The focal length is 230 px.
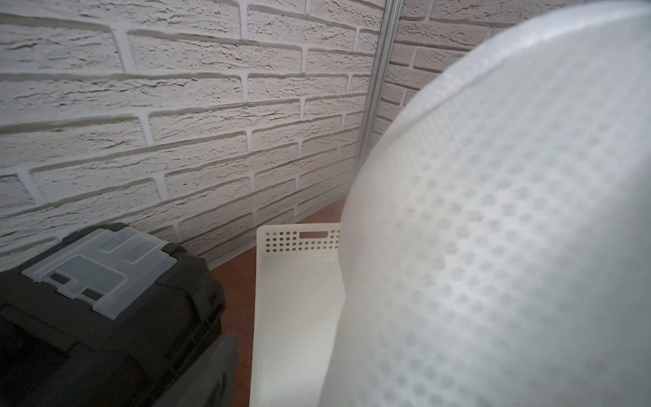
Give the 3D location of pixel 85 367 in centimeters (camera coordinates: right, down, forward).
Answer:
(-20.7, 13.0, 20.1)

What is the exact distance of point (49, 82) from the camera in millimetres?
272

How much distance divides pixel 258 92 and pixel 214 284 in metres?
0.345

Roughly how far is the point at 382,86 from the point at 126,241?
69.4 cm

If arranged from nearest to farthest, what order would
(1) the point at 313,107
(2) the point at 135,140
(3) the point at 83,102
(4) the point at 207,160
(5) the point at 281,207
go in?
1. (3) the point at 83,102
2. (2) the point at 135,140
3. (4) the point at 207,160
4. (1) the point at 313,107
5. (5) the point at 281,207

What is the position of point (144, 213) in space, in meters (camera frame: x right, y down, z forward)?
(-0.312, 0.006, 0.406)

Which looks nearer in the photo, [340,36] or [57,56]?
[57,56]

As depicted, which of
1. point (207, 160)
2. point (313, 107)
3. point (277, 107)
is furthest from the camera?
point (313, 107)

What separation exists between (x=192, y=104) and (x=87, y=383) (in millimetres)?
360

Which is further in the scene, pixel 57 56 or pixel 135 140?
pixel 135 140

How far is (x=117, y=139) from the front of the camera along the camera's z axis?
337 mm

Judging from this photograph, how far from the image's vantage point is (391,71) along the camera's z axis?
0.656 meters

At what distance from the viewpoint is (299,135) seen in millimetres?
572

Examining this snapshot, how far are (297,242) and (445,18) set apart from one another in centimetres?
60.1

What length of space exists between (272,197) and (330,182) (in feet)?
0.744

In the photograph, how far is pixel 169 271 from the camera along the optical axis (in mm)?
281

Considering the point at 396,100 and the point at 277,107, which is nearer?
the point at 277,107

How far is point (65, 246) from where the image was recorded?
28.7 centimetres

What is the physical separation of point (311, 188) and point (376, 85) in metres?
0.342

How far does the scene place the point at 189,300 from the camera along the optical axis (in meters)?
0.288

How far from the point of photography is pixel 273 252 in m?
0.534

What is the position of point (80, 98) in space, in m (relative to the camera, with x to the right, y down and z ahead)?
(-0.309, -0.135, 0.294)

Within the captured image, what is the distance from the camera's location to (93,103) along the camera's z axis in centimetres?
30.4
